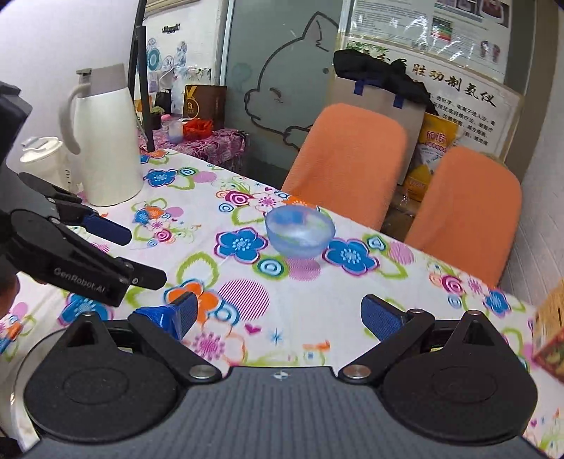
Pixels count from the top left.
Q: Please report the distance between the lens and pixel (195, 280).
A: 12.1 in
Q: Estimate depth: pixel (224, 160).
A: 56.5 in
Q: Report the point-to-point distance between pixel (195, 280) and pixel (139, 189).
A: 9.5 in
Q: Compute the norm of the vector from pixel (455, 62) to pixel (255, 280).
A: 49.6 in
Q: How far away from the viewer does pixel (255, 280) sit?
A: 12.7 in
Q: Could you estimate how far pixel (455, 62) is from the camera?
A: 32.0 in
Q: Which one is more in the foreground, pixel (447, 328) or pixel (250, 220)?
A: pixel (447, 328)
